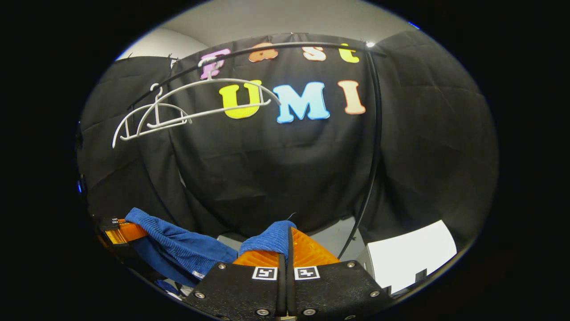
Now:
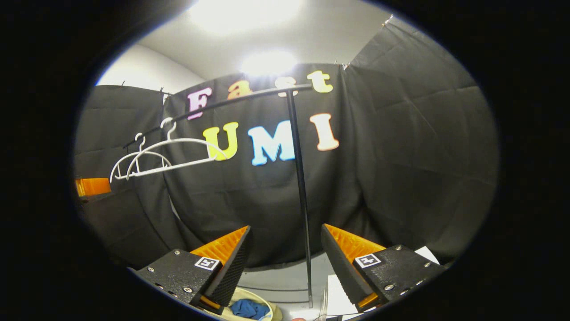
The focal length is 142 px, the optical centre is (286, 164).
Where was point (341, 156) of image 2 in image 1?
[364, 124]
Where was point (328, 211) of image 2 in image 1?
[348, 177]
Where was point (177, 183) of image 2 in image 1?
[187, 147]
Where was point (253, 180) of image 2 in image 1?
[277, 139]
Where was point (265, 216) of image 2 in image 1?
[286, 179]
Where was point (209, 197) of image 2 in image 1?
[225, 161]
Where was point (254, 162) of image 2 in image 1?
[279, 120]
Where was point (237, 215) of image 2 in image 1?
[255, 179]
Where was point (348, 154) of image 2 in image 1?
[370, 123]
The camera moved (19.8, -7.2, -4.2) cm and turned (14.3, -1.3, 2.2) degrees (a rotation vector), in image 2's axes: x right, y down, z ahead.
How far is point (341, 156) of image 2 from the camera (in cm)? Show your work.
Same point in image 1: (364, 124)
Lens distortion: too large to triangulate
Depth ≈ 99.4 cm
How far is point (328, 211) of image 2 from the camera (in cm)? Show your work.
Same point in image 1: (348, 177)
Lens distortion: too large to triangulate
Depth ≈ 106.3 cm
